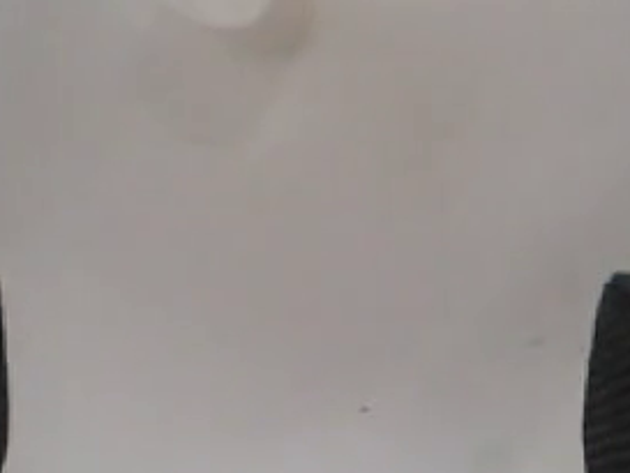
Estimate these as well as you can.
Question: What's the depth to the spot at (204, 409) in centimeters? Answer in JSON.
Answer: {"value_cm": 18.0}

Question: Which has more distance from the camera: the spot at (571, 215) or the spot at (626, 388)? Answer in JSON.
Answer: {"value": "spot at (571, 215)"}

Question: The spot at (160, 312) — depth in centimeters? Answer in JSON.
Answer: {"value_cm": 18.0}

Question: Determine whether the spot at (601, 469) or the spot at (511, 88) is closer to the camera. Answer in JSON.
Answer: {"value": "spot at (601, 469)"}

Question: Guess how far the spot at (585, 42) is from the lens. I need it in centimeters. Answer in JSON.
Answer: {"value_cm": 16.8}

